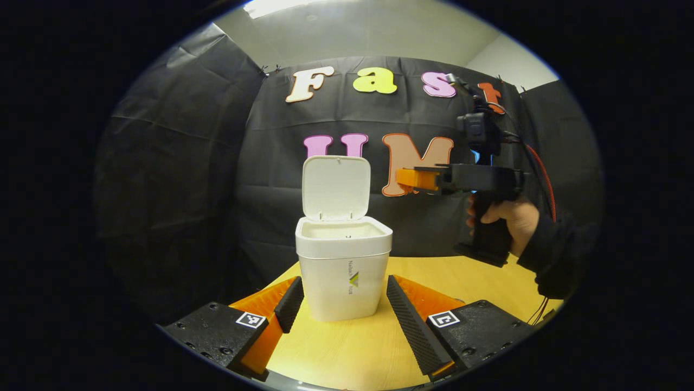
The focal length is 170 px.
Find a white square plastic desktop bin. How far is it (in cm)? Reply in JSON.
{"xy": [343, 271], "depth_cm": 31.2}
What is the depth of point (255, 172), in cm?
83.5
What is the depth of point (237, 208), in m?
0.87
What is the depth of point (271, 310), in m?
0.08
